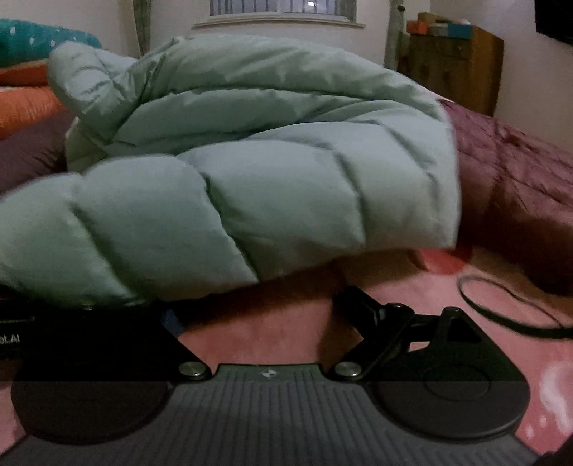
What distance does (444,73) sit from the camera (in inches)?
48.90

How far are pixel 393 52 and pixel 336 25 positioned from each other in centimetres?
55.8

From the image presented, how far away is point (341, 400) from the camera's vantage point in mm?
49

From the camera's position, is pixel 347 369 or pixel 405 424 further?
pixel 347 369

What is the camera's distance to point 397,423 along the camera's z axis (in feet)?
0.134

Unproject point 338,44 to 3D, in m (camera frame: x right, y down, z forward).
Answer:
(0.452, -1.735, 1.866)

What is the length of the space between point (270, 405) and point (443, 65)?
1946 millimetres

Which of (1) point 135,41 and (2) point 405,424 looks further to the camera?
(1) point 135,41

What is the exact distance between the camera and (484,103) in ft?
3.788

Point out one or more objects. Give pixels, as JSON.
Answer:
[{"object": "black cord", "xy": [508, 304]}]

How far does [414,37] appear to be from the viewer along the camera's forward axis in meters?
1.443

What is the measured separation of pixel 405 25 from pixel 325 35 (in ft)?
2.364

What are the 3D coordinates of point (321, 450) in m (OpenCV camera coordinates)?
(0.006, 0.038, 0.037)

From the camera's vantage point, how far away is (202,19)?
5.505 ft

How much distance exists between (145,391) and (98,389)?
0.013 metres

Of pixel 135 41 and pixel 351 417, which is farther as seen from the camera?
pixel 135 41

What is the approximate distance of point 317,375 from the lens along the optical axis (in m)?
0.059

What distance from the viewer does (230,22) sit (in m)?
1.712
